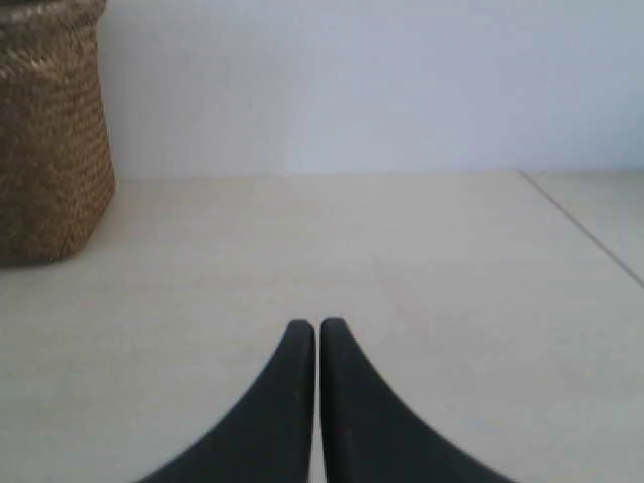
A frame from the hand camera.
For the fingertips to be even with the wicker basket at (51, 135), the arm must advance 358 millimetres.
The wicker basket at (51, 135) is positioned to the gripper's left.
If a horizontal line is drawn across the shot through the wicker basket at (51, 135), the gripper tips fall below it.
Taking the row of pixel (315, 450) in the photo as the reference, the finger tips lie above it.
